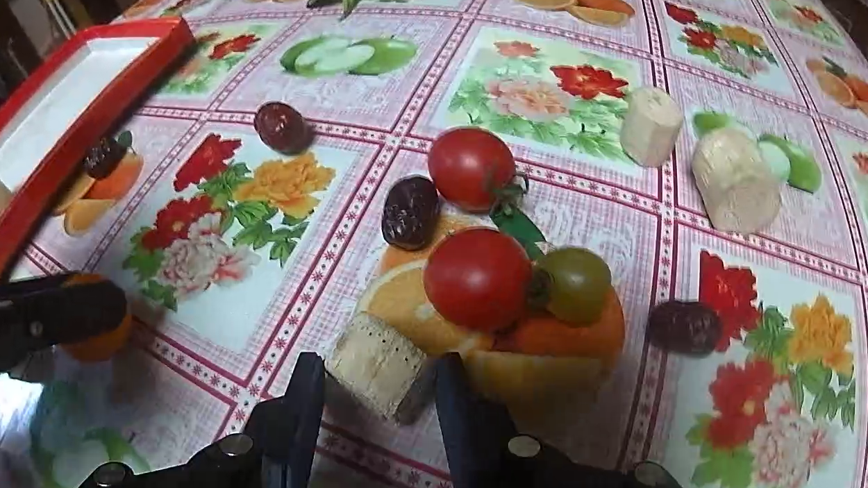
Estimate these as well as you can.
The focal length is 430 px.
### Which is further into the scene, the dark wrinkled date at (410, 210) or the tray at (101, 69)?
The tray.

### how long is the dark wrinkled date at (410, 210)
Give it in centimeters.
2.7 centimeters.

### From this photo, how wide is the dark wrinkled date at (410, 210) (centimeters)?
1.9 centimeters.

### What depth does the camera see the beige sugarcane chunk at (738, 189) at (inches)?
4.5 inches.

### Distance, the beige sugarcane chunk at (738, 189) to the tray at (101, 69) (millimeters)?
466 millimeters.

